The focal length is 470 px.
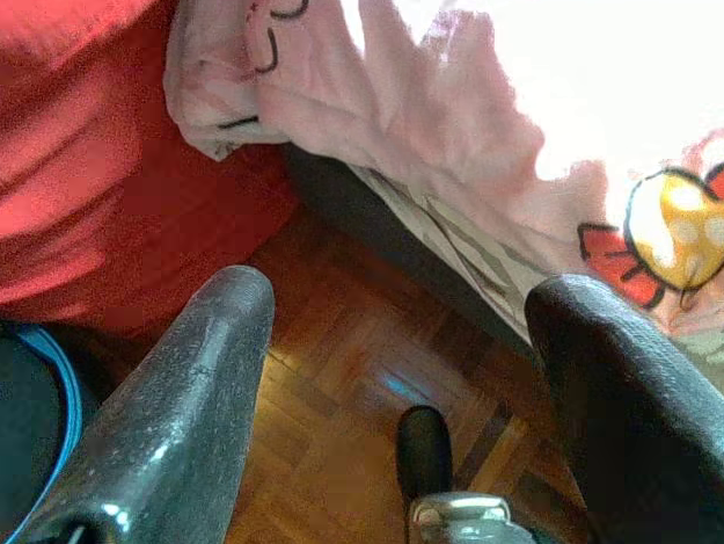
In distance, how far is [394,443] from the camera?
62.5 centimetres

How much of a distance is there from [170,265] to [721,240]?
0.483m

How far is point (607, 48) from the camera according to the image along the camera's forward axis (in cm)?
23.7

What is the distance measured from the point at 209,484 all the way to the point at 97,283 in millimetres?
452

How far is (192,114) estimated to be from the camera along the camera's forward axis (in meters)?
0.374

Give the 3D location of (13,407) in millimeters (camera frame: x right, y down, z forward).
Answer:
(-293, 114, 393)

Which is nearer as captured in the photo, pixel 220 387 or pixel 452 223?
pixel 220 387

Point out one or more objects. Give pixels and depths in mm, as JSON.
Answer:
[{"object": "brown wooden parquet floor", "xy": [341, 398], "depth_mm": 635}]

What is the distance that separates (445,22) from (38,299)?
40.6 cm

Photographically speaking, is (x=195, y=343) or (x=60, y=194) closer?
(x=195, y=343)

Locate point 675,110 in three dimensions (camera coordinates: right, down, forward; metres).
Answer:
(0.159, -0.081, 0.231)

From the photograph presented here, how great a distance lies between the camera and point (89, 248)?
1.344ft

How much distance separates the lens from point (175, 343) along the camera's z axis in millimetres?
69

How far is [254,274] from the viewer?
0.323ft

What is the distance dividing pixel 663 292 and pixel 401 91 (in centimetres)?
17.8

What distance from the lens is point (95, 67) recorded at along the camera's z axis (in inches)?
12.20

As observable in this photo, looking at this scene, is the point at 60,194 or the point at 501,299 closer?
the point at 60,194

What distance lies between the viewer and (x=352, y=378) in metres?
0.641
